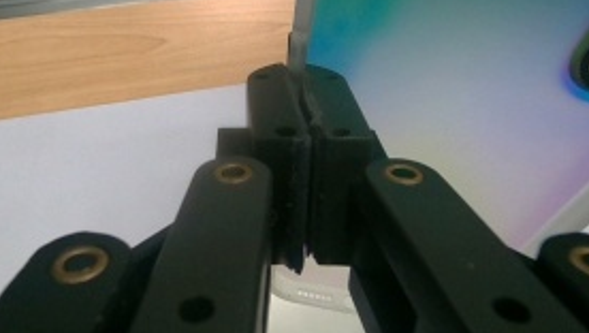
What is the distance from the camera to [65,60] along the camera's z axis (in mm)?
300

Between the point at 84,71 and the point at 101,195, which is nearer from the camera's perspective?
the point at 101,195

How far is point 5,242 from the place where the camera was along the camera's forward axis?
0.225 m

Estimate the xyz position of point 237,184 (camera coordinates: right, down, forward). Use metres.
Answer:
(-0.010, 0.003, 0.078)

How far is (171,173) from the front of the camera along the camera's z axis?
0.843ft

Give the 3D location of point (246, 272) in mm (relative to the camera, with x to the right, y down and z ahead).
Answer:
(-6, 13, 59)

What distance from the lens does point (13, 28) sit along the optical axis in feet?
0.996

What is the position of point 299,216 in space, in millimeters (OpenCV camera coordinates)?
(1, 10, 92)

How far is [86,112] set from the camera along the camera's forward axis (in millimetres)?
264

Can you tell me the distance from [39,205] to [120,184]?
43 millimetres

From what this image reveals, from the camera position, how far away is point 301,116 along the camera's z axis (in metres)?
0.098

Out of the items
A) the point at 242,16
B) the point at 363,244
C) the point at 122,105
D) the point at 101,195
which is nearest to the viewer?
the point at 363,244

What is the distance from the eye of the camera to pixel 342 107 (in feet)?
0.323

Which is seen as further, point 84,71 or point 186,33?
point 186,33

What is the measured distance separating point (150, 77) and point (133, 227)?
11.3 cm

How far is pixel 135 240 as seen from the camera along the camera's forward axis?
237mm

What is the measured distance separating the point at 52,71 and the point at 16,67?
2.4 centimetres

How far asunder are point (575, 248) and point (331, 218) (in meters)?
0.039

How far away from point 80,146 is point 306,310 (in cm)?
15.3

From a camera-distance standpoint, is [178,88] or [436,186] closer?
[436,186]

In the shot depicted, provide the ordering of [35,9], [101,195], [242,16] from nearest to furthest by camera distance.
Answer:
1. [101,195]
2. [242,16]
3. [35,9]

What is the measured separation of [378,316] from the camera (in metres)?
0.079

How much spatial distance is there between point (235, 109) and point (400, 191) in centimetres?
21.5
